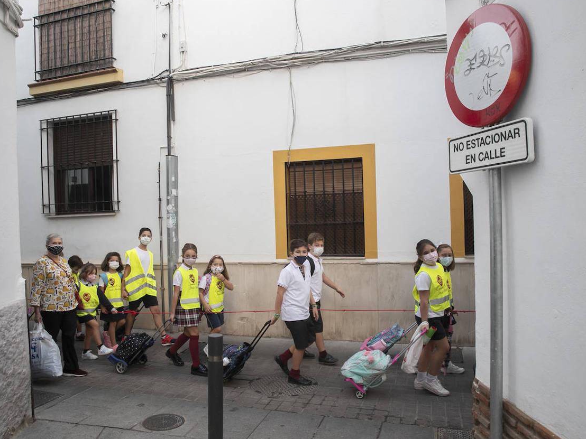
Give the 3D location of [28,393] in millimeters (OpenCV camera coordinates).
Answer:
(-2309, 1521, 4389)

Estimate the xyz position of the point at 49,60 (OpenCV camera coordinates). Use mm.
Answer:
(-4667, -3049, 9665)

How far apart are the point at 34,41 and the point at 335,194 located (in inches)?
266

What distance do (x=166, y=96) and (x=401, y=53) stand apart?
12.9 feet

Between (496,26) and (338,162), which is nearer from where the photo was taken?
(496,26)

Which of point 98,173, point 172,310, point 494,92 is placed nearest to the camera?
point 494,92

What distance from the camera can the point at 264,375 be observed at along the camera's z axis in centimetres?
617

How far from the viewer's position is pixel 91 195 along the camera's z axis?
9.41 m

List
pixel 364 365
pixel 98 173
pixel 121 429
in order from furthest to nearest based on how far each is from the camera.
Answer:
pixel 98 173 > pixel 364 365 > pixel 121 429

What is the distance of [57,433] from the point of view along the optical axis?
14.0 feet

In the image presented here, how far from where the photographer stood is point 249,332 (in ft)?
26.9

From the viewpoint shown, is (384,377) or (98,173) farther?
(98,173)

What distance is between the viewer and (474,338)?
7.33 meters

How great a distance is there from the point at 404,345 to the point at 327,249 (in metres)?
1.82

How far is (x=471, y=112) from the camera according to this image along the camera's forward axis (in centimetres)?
333

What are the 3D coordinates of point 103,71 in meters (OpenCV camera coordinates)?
(-3.37, -2.64, 9.01)

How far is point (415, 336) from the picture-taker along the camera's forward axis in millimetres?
5370

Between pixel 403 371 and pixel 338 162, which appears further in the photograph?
pixel 338 162

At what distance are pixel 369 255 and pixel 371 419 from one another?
325 cm

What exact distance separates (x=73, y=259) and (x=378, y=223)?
15.1 feet

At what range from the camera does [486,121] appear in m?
3.19

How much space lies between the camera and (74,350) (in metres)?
6.15

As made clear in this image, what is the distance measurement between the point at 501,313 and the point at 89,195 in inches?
322
